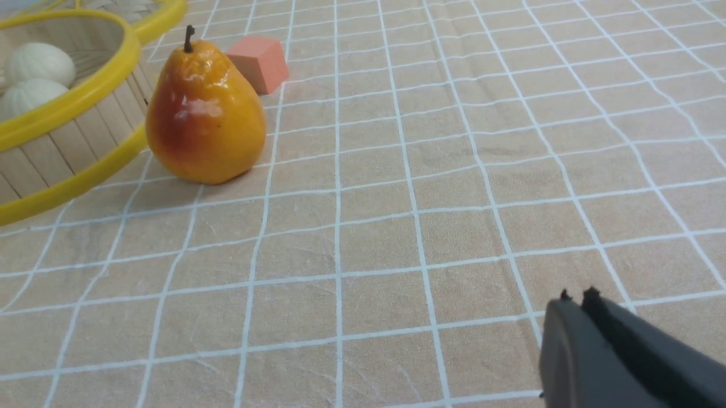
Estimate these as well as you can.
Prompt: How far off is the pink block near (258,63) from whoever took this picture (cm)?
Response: 43.1 cm

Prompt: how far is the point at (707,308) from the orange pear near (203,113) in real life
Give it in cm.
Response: 29.9 cm

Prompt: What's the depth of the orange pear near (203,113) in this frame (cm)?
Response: 32.4 cm

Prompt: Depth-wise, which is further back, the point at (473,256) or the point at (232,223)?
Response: the point at (232,223)

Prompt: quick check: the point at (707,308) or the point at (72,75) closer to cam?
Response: the point at (707,308)

